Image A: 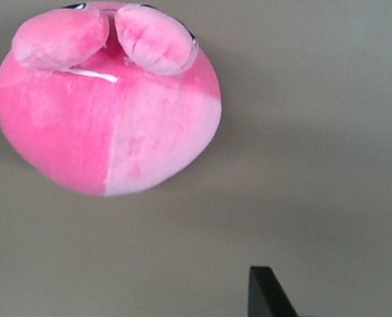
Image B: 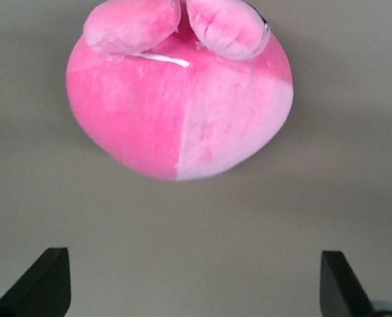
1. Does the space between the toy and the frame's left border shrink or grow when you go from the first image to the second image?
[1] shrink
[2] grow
[2]
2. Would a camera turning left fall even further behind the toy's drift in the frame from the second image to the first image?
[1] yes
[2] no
[2]
